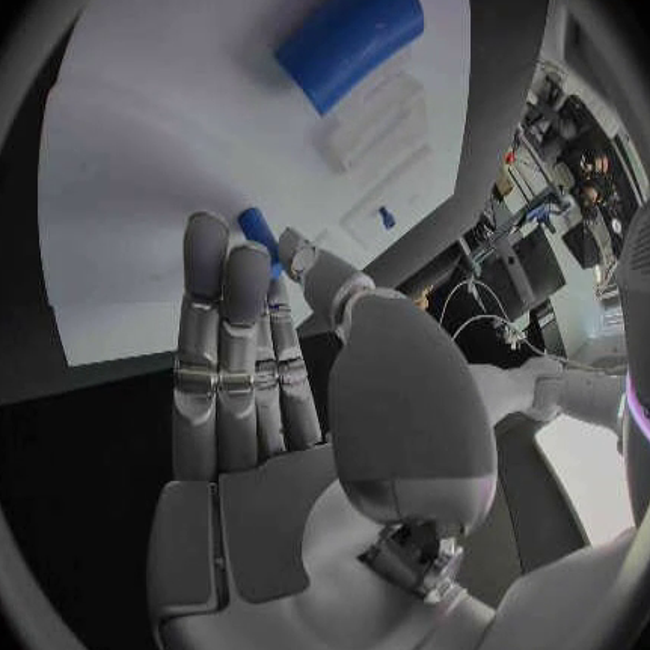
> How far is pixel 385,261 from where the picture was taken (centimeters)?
41.5 cm
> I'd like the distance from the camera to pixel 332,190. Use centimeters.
16.0 cm
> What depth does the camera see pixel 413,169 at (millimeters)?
177 mm
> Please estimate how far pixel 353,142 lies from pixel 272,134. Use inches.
2.4 in
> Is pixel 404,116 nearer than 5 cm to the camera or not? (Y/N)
N
